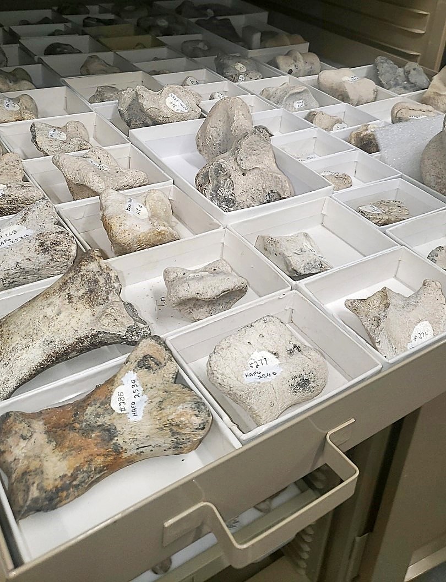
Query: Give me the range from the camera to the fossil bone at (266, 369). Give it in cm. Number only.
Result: 46.3
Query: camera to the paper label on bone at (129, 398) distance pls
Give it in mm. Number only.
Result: 431
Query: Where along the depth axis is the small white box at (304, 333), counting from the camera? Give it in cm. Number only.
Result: 51.1
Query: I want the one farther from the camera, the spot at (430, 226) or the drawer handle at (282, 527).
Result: spot at (430, 226)
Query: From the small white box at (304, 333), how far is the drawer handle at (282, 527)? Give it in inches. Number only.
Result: 5.7
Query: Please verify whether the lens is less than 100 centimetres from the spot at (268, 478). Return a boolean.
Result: true
